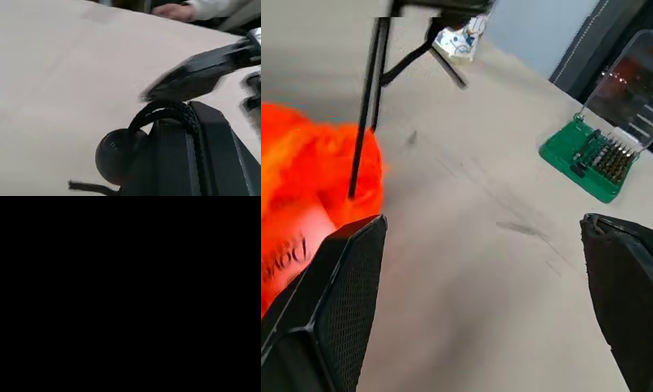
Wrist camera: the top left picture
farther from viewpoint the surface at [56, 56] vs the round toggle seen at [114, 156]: the surface at [56, 56]
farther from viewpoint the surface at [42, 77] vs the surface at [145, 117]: the surface at [42, 77]
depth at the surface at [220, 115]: 8 cm
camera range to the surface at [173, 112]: 8 cm
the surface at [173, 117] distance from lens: 8 cm
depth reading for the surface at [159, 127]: 8 cm
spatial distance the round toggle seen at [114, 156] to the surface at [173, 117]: 3 cm
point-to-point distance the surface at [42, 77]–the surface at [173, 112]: 34 cm
